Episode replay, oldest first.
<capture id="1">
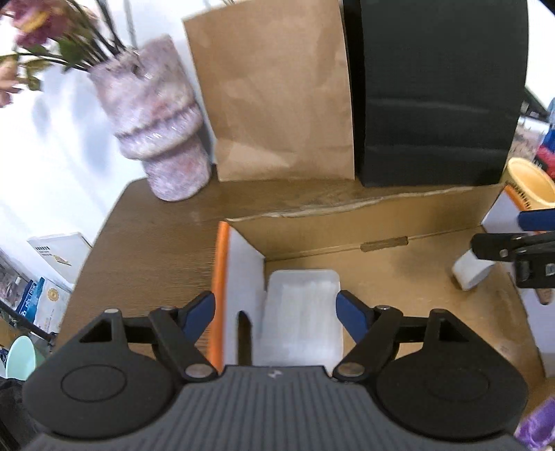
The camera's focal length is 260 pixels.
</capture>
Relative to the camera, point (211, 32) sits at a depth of 25.5 centimetres.
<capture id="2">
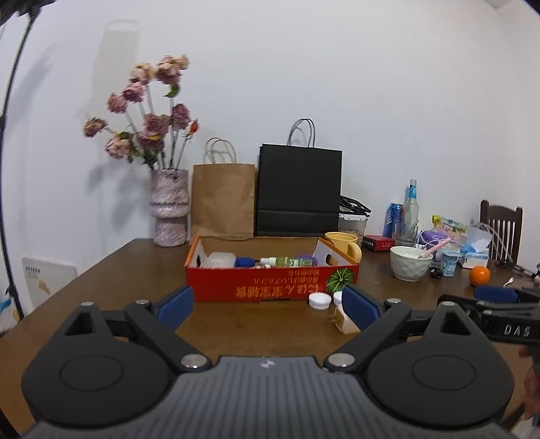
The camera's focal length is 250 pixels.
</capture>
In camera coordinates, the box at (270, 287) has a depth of 44.4 centimetres.
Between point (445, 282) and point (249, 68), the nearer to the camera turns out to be point (445, 282).
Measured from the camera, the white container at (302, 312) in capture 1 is 19.9 centimetres away.
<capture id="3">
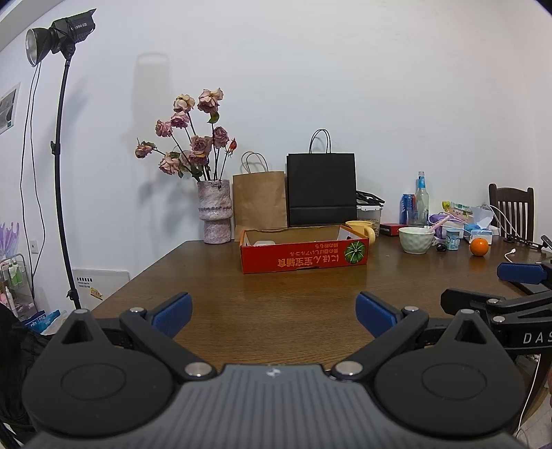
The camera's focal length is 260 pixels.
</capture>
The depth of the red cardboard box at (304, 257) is 62.9 centimetres.
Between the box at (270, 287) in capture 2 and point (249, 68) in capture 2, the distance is 73.8 centimetres.
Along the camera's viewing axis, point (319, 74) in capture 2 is 78.6 centimetres out.
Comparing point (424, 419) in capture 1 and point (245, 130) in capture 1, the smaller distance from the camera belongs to point (424, 419) in capture 1.
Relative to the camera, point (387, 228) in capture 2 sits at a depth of 89.7 centimetres.
